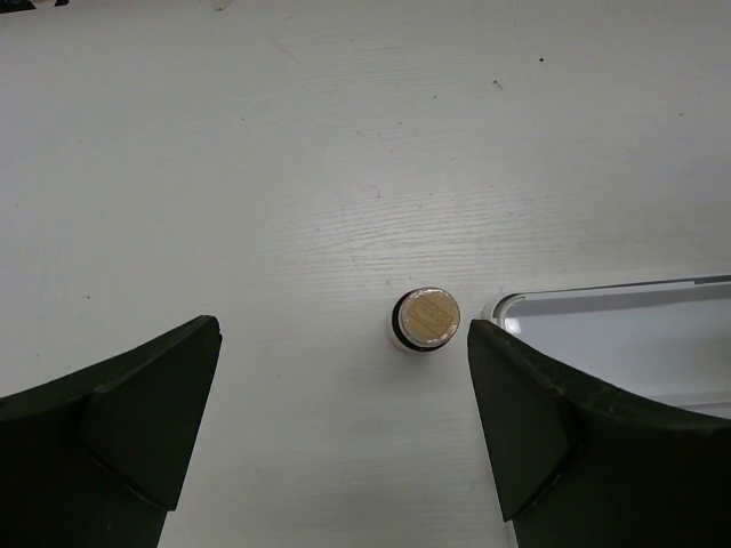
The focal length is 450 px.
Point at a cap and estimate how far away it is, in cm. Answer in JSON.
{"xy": [427, 319], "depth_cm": 21.0}
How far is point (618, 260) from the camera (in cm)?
35.4
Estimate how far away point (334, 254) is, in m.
0.374
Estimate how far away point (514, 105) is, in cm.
37.8
